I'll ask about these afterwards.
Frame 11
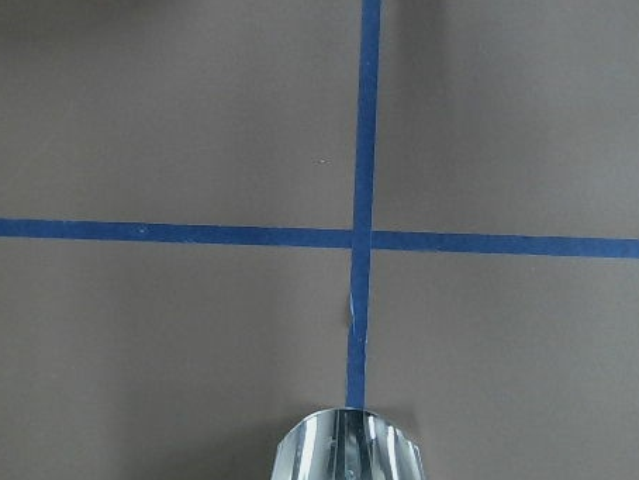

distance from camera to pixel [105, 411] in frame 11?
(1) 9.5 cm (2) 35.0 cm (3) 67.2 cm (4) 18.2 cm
2
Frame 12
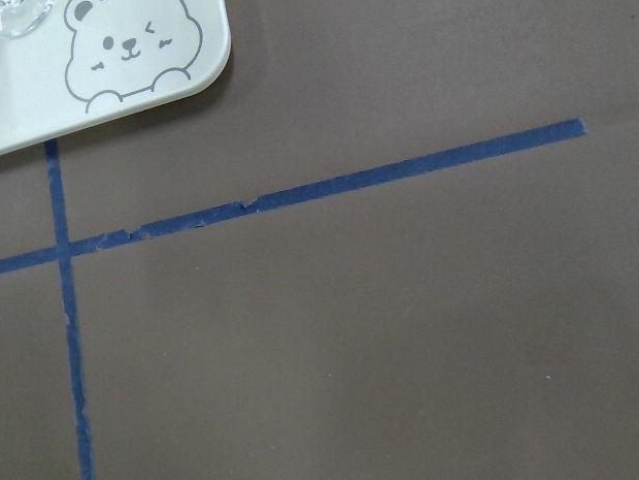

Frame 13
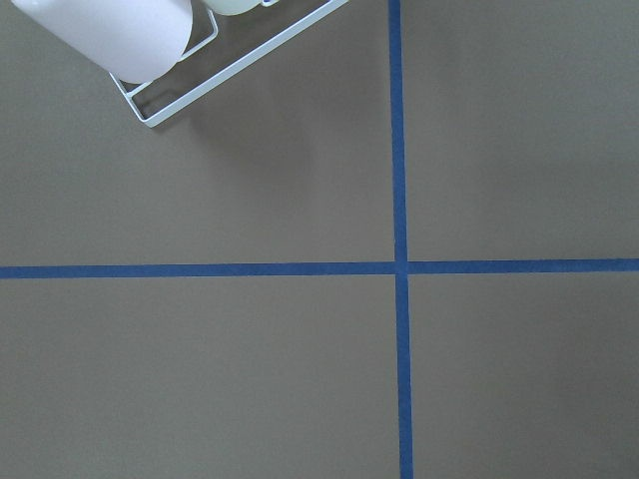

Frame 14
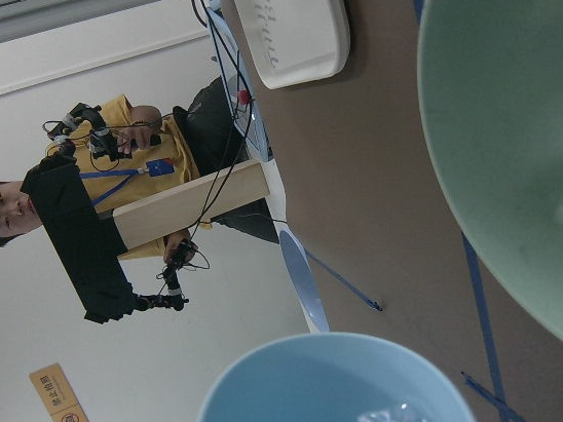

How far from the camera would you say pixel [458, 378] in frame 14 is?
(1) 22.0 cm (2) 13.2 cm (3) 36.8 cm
3
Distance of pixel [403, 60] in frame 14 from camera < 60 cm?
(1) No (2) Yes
2
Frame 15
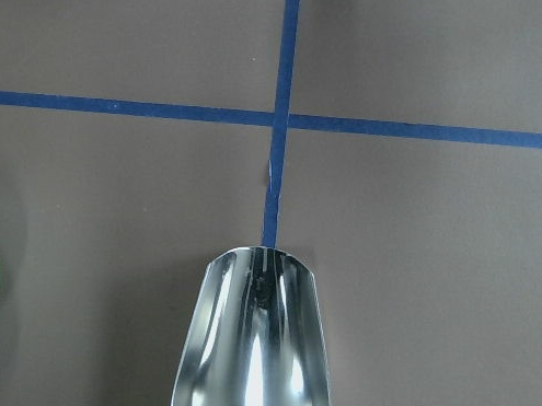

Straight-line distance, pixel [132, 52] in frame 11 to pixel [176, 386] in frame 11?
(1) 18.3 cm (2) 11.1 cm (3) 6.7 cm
1
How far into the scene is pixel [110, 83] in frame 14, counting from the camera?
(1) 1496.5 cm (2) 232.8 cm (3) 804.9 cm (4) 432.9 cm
2
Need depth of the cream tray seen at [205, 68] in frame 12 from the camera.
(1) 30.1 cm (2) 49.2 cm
1
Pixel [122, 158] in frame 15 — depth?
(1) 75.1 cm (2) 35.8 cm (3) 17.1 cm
2
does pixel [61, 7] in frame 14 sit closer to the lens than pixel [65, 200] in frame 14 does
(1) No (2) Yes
2
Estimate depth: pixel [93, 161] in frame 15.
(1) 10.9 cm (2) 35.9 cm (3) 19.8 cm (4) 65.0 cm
2
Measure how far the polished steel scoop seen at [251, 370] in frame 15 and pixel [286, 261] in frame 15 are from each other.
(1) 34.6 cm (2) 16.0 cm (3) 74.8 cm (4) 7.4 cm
4
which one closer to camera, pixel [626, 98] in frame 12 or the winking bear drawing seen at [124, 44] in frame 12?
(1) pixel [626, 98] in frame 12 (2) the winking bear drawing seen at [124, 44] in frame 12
1
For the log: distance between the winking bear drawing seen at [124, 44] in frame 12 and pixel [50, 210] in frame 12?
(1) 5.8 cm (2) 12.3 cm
2
